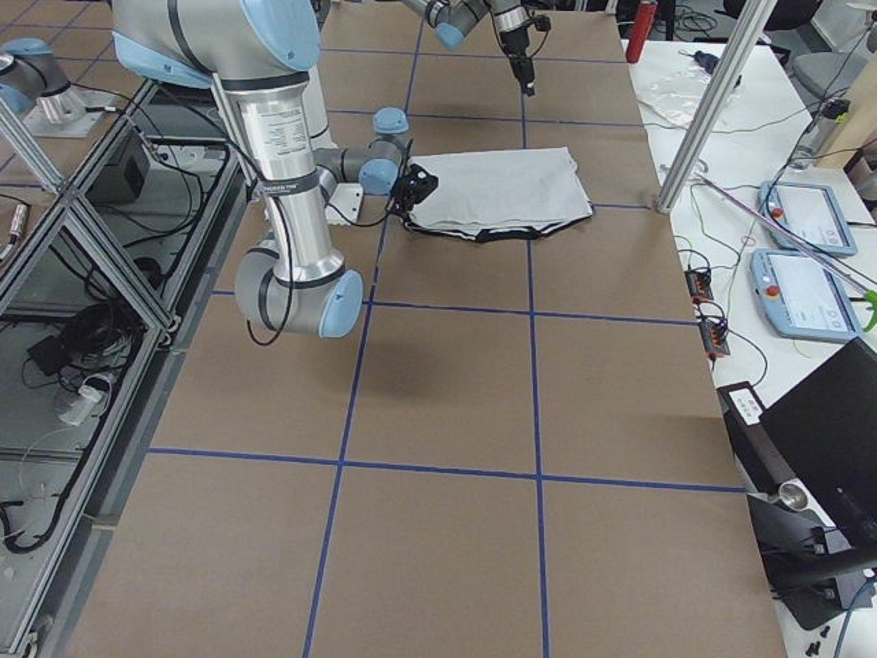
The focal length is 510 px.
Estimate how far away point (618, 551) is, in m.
0.929
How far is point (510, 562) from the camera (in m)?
0.917
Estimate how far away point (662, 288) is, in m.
1.284
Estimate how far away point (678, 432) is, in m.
1.061
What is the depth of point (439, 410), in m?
1.087
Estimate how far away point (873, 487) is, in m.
0.810
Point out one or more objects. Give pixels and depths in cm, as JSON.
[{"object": "clear plastic sheet", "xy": [677, 93], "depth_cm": 197.2}, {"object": "red cylinder bottle", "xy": [643, 22], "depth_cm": 197.6}, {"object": "aluminium frame post", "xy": [754, 22], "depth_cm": 101.3}, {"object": "orange electronics board", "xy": [699, 287], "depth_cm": 138.1}, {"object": "green handled reacher grabber", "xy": [759, 218], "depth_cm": 153.8}, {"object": "black laptop", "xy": [825, 425], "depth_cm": 87.0}]
